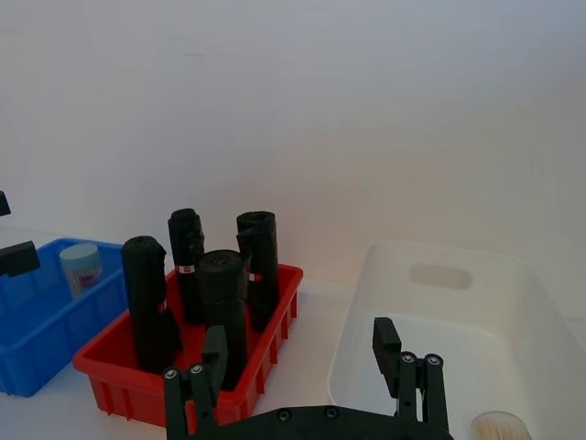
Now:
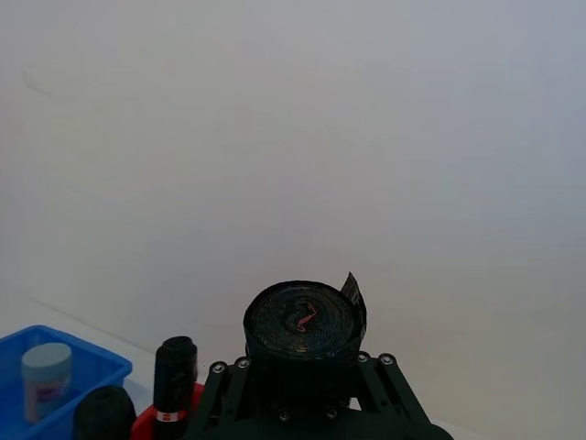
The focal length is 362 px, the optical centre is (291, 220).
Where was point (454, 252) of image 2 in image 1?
[391, 110]
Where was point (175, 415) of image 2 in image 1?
[192, 267]
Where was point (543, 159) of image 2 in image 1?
[451, 16]
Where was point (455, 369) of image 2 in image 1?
[404, 206]
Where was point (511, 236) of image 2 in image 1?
[433, 88]
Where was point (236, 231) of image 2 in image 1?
[212, 130]
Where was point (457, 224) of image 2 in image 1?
[391, 85]
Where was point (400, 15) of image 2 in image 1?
out of view
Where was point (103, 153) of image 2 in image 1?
[76, 82]
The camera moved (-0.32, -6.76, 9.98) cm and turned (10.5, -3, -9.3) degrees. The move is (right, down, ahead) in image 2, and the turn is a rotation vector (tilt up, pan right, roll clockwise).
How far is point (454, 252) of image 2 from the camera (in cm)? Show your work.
Same point in image 1: (391, 110)
Lens distortion: small
Without the rotation = (391, 110) rotated by (-10.5, 3, 9.3) degrees = (419, 196)
Shift in y = 196 - 252 = -56 px
Pixels from centre = 196 - 220 = -24 px
Depth = (focal length * move down - pixels from centre * move ahead) / shift = (362 * (-6.76) - (-24) * 9.98) / (-56) = (-2447.12 - (-239.52)) / (-56) = -2207.6 / (-56) = 39.4 cm
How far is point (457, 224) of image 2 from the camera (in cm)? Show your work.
Same point in image 1: (391, 85)
Lens distortion: small
Without the rotation = (391, 85) rotated by (-10.5, 3, 9.3) degrees = (421, 173)
Shift in y = 173 - 224 = -51 px
Pixels from centre = 173 - 220 = -47 px
Depth = (focal length * move down - pixels from centre * move ahead) / shift = (362 * (-6.76) - (-47) * 9.98) / (-51) = (-2447.12 - (-469.06)) / (-51) = -1978.06 / (-51) = 38.8 cm
